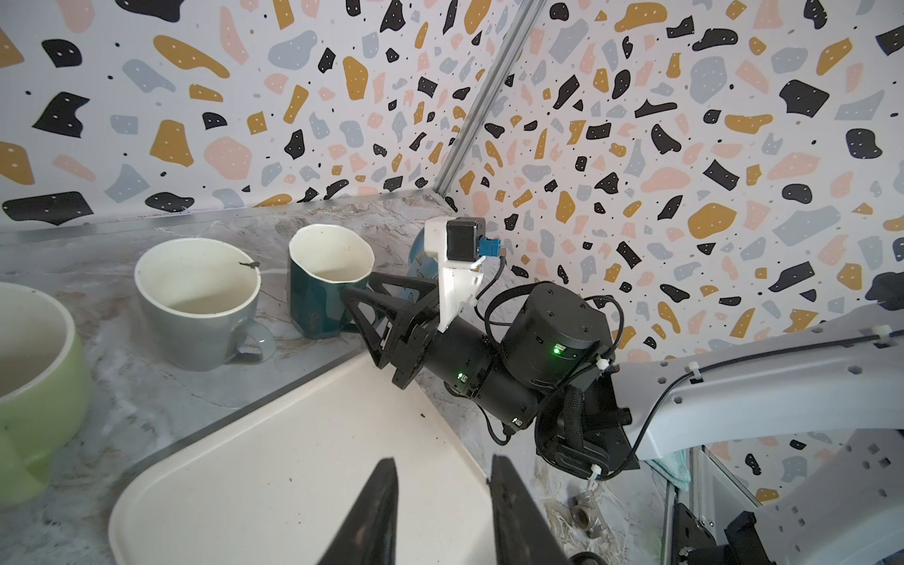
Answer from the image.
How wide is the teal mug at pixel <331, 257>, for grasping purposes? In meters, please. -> ~0.078 m
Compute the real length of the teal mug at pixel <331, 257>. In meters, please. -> ~0.122 m
